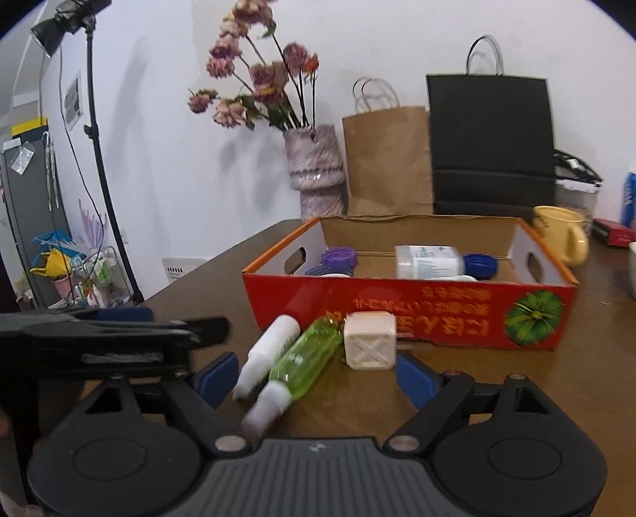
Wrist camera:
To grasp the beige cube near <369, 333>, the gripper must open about 1.7 inches.
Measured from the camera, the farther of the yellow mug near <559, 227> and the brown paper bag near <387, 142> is the brown paper bag.
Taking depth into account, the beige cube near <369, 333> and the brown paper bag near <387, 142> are 19.4 inches apart.
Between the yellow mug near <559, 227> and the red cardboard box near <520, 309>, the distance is 10.0 inches.
